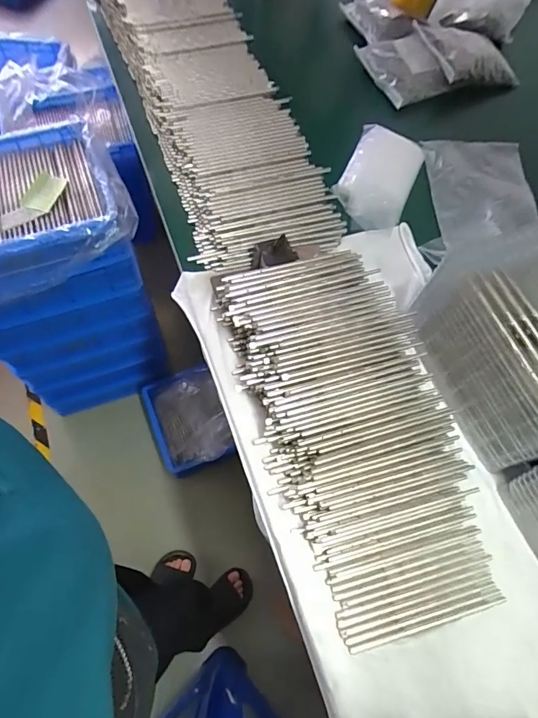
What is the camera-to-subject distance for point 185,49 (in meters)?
0.918

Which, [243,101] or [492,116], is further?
[492,116]

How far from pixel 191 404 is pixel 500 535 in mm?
874

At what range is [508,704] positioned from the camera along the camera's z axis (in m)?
0.460

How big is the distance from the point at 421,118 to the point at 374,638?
1115mm

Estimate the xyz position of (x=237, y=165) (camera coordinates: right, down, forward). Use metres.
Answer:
(-0.059, -0.337, 0.792)

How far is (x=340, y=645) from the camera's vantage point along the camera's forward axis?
0.471 meters

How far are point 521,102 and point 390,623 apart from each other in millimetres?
1140

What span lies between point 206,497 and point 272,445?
764mm

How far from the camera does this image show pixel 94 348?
111.6cm

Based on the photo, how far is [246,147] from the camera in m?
0.818

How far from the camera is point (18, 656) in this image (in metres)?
0.170

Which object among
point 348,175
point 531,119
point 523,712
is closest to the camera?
point 523,712

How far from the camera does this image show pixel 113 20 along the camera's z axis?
1.022 m

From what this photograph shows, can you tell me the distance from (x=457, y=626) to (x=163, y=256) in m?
1.462

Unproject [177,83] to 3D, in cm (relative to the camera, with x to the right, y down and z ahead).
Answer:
(-18.3, -52.7, 88.0)

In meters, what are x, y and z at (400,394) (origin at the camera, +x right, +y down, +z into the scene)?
(0.183, 0.055, 0.597)

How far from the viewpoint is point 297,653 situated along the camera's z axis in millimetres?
997

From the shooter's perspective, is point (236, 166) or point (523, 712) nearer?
point (523, 712)

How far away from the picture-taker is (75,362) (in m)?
1.126

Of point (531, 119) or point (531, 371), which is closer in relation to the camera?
point (531, 371)

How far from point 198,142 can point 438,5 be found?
0.777m

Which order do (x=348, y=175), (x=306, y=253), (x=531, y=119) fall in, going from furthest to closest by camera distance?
(x=531, y=119) > (x=348, y=175) > (x=306, y=253)
